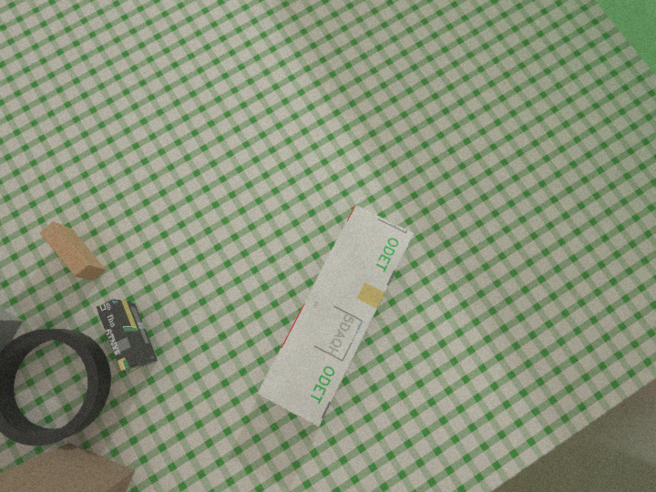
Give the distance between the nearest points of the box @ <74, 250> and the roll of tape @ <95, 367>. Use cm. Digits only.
4.6

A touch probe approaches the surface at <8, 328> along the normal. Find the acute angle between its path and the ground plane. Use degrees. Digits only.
0

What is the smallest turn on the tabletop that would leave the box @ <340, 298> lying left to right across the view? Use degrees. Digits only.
63

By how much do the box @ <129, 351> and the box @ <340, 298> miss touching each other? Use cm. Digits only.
9.5

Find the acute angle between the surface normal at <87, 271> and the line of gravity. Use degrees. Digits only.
89

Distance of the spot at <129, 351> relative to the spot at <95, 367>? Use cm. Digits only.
4.4

